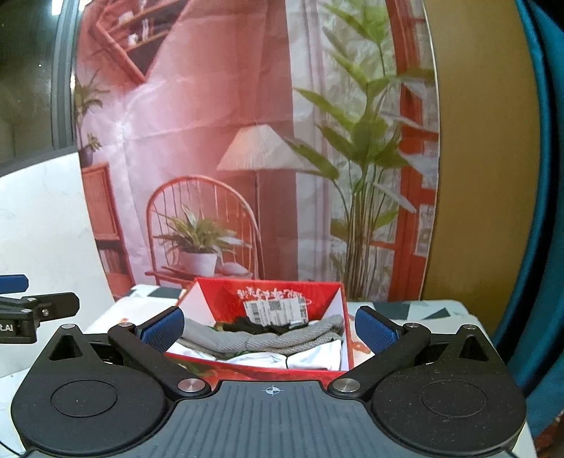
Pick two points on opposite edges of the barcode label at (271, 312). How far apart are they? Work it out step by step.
Actual size ≈ 12.8 cm
Edge pixels: (246, 314), (306, 310)
Apparent size = sqrt((306 - 246)^2 + (314 - 310)^2) = 60 px
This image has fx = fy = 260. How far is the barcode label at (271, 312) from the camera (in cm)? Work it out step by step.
Depth = focal length * actual size / apparent size = 260 * 12.8 / 60 = 55.5 cm
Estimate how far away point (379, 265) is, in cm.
71.0
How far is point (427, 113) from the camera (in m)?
0.524
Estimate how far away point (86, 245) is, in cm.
106.0
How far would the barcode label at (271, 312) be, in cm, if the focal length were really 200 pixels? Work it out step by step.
Depth = focal length * actual size / apparent size = 200 * 12.8 / 60 = 42.7 cm
